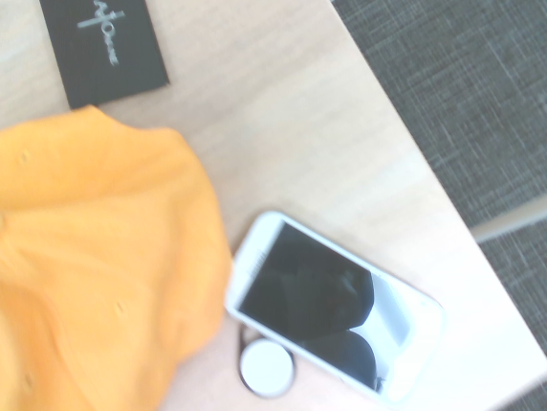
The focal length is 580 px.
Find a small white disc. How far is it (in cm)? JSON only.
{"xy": [266, 370], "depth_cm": 34.9}
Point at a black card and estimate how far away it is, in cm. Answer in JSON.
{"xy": [95, 29], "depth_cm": 35.0}
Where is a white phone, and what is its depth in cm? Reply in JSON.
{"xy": [335, 305], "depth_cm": 34.9}
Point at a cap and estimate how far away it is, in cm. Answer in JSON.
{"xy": [95, 267], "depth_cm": 26.8}
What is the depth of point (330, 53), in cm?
36.1
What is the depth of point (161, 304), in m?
0.287
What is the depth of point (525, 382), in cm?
35.5
